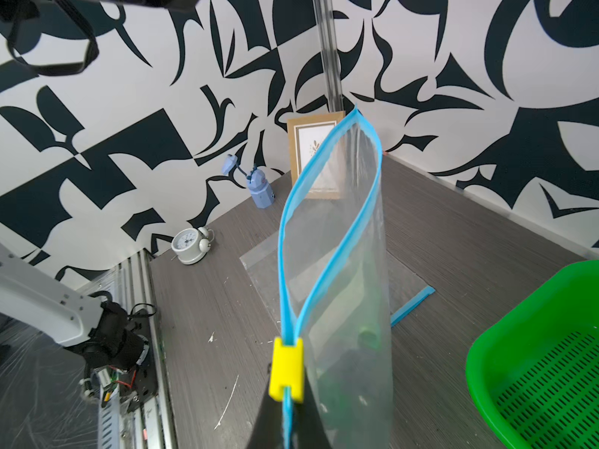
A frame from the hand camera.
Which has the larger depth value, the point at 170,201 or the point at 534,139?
point at 170,201

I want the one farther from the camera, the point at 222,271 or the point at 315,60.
point at 315,60

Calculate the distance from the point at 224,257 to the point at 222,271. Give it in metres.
0.043

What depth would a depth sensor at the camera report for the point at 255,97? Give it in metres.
0.701

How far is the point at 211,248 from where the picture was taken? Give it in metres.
0.674

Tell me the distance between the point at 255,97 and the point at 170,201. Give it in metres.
0.369

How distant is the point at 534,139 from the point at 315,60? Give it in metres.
0.555

